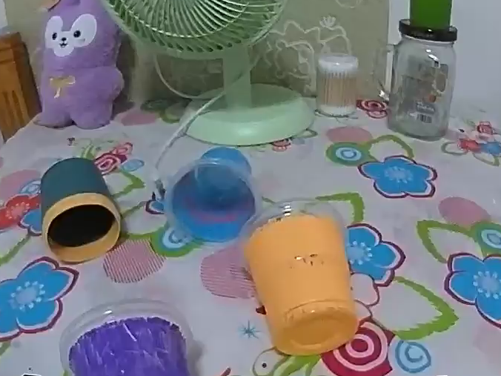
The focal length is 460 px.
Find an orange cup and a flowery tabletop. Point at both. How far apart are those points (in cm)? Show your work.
Orange cup: at (305, 276), depth ≈ 26.4 cm
Flowery tabletop: at (461, 340), depth ≈ 28.1 cm
Gap across the image ≈ 12.2 cm
Depth gap = 28.1 − 26.4 = 1.7 cm
Distance = √(gap across the image² + depth gap²) = √(12.2² + 1.7²) = 12.3 cm
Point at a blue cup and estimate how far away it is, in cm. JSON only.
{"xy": [213, 191], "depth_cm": 38.8}
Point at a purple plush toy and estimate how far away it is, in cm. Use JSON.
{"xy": [79, 58], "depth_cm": 55.7}
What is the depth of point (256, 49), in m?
0.618
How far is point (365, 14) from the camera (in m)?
0.561
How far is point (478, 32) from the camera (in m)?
0.542
